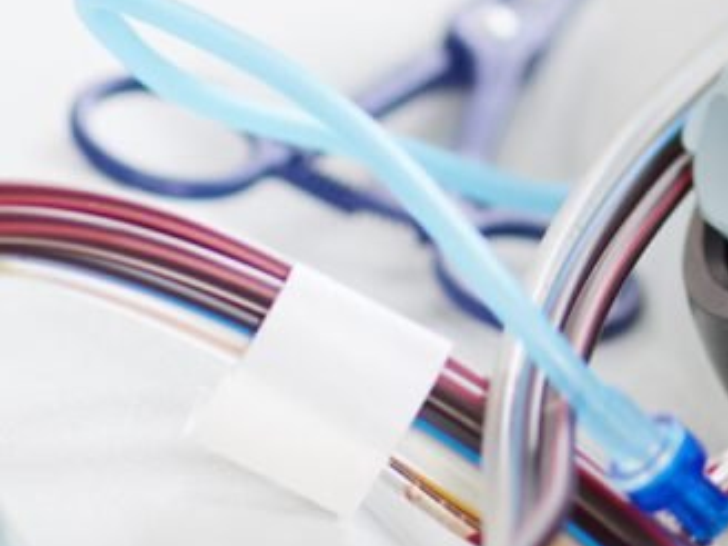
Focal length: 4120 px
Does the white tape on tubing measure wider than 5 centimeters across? nope
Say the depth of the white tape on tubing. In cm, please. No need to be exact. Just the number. 66
